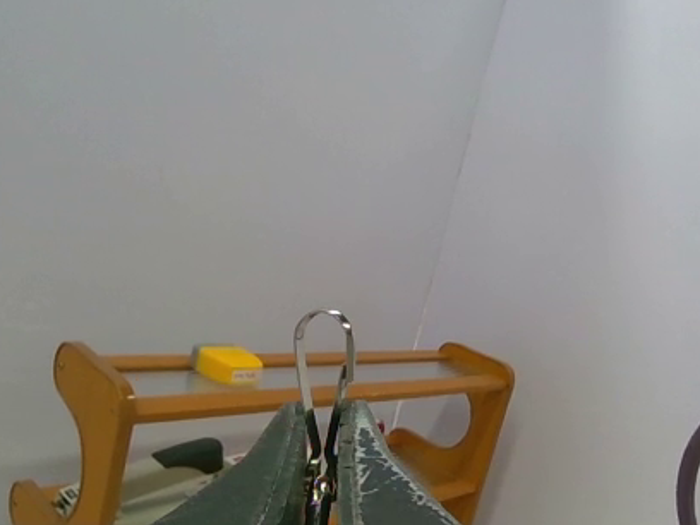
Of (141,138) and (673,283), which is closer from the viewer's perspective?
(141,138)

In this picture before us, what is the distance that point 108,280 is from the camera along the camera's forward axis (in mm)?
623

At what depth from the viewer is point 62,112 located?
1.851ft

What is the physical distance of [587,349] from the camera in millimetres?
770

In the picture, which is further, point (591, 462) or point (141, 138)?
point (591, 462)

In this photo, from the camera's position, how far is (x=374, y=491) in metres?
0.091

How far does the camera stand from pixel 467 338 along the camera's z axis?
89.3cm

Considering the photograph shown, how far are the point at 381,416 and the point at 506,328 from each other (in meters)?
0.209

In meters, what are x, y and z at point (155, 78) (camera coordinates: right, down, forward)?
(-0.174, -0.164, 0.611)

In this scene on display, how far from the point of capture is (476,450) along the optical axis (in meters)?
0.780

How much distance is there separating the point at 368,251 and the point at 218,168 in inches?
9.66

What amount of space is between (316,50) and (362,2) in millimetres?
84

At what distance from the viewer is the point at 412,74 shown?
0.831m

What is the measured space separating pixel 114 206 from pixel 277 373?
0.211m

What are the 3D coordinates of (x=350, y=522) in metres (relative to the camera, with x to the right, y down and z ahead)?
(0.000, 0.032, 0.081)

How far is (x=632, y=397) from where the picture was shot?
2.387 feet

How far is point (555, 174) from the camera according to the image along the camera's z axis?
0.825 m

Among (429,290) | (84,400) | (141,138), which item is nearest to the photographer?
(84,400)

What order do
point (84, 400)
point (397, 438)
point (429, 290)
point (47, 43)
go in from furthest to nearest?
1. point (429, 290)
2. point (397, 438)
3. point (47, 43)
4. point (84, 400)

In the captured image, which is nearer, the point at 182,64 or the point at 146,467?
the point at 146,467

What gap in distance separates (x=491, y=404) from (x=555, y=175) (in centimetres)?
29.1

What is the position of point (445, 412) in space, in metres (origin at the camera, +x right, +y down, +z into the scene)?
(0.125, 0.198, 0.867)

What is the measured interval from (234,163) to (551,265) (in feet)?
1.313
